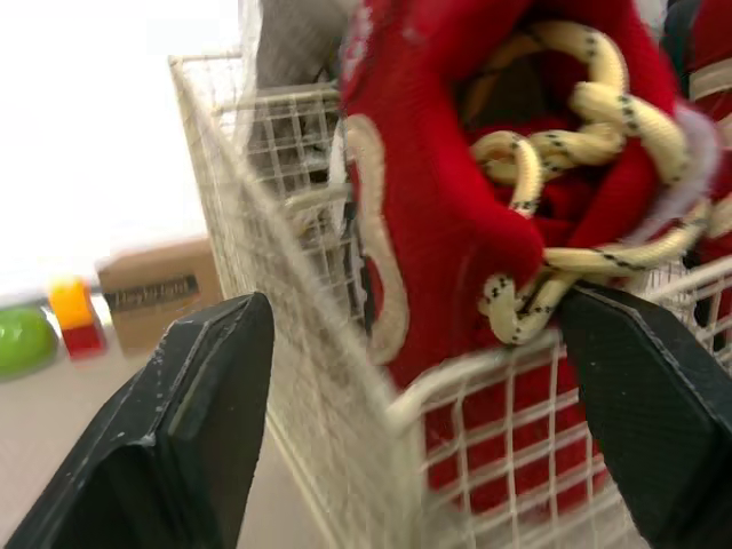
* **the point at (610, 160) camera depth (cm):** 8
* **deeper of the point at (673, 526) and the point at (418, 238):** point at (418, 238)
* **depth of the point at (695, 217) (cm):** 8
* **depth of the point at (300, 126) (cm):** 20
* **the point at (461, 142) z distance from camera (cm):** 9
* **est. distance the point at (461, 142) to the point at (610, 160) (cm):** 3
